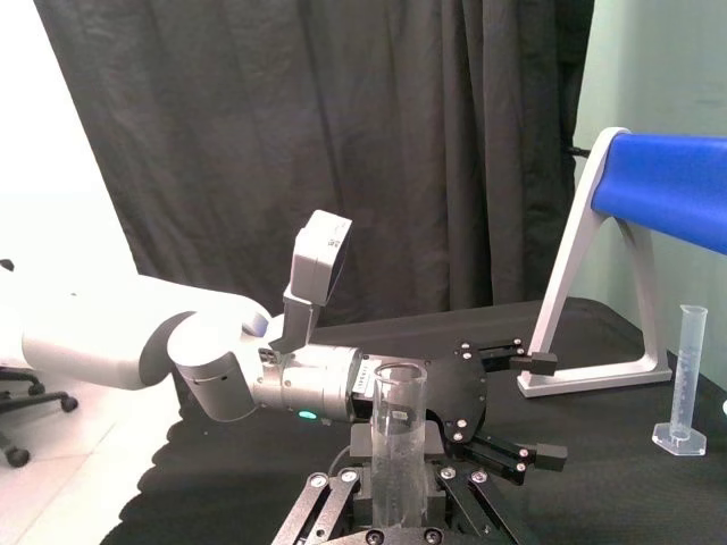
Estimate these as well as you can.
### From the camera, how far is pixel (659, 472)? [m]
Around 0.374 meters

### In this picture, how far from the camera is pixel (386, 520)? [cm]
Around 14.4 centimeters

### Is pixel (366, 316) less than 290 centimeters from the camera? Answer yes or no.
Yes

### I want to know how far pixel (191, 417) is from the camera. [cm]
Around 53.6 centimeters

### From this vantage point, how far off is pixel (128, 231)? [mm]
Around 1158 millimeters

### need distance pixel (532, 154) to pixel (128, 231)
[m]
Around 0.989 meters

